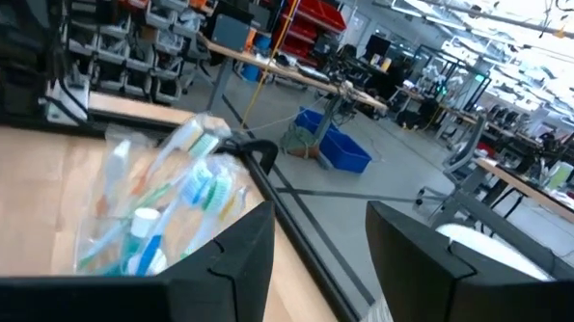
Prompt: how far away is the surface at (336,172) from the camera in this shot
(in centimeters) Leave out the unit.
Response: 308

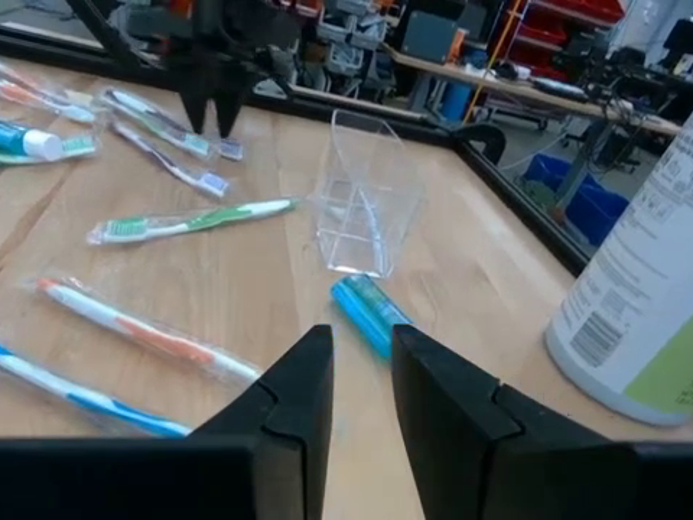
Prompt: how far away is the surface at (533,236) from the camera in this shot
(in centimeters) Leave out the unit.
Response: 55

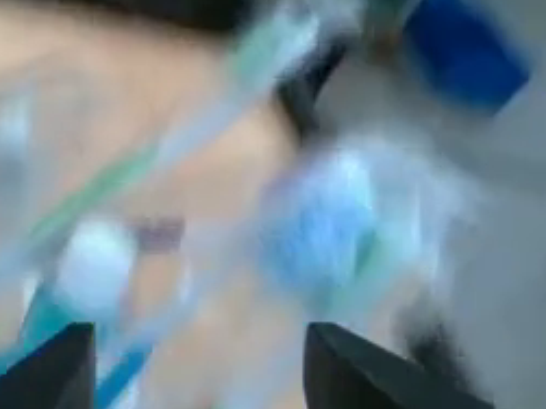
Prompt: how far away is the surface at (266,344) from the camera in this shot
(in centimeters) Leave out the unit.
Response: 36

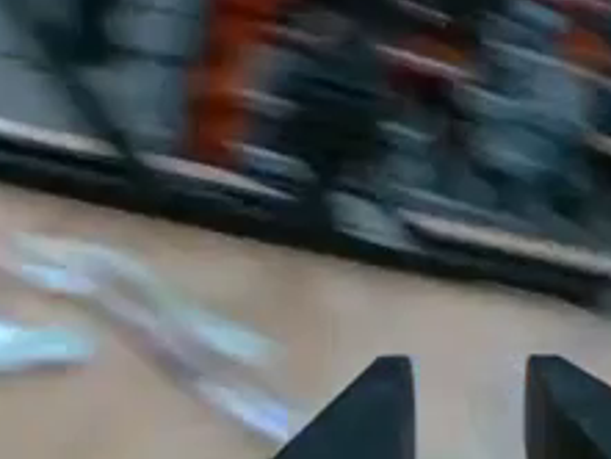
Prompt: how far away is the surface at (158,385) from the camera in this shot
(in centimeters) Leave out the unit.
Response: 49

